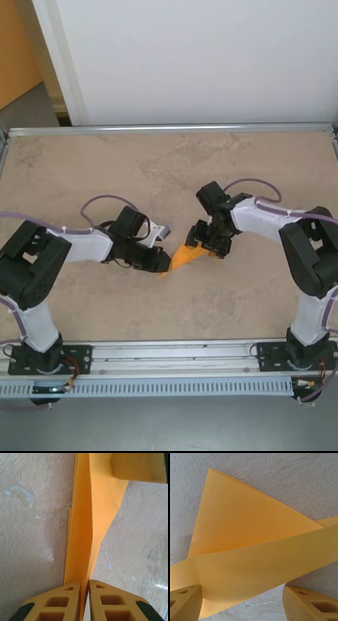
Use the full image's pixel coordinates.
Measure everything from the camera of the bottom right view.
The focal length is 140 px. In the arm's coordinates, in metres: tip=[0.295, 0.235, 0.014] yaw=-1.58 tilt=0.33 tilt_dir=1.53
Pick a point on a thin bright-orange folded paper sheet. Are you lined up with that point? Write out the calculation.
Thin bright-orange folded paper sheet: at (247, 526)
Where the gripper would land: (243, 591)
Error right in the image ≈ 0.002 m
Error up in the image ≈ 0.044 m
Image right, in the arm's axes = (cos(yaw), sin(yaw)) = (cos(-1.58), sin(-1.58)) = (-0.009, -1.000)
Image up, in the arm's axes = (-sin(yaw), cos(yaw)) = (1.000, -0.009)
Move = error right · image right + error up · image up = 0.002 · (-0.009, -1.000) + 0.044 · (1.000, -0.009) = (0.044, -0.002) m
Goal = tip + move = (0.295, 0.235) + (0.044, -0.002) = (0.339, 0.233) m
Length of the move = √(0.044² + (-0.002)²) = 0.044 m
Lined up (within 0.02 m)? 0.044 ≥ 0.02, so no
